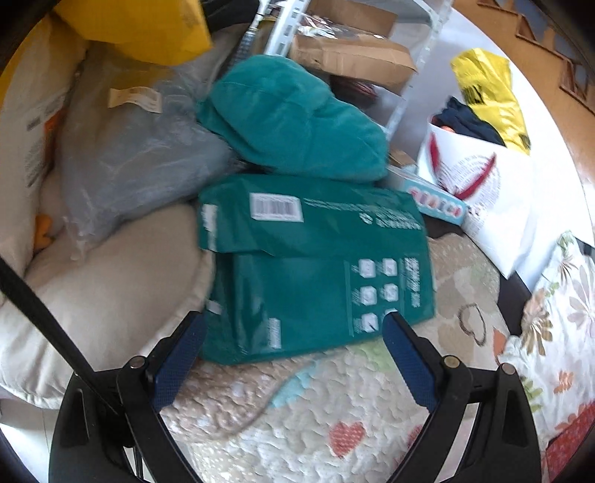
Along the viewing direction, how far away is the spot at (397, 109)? 19.7 in
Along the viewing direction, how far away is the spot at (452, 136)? 14.2 in
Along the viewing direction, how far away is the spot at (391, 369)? 9.8 in
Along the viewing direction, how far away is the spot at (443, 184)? 18.8 in
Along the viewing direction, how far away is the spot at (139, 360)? 2.5 in
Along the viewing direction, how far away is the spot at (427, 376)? 2.4 in
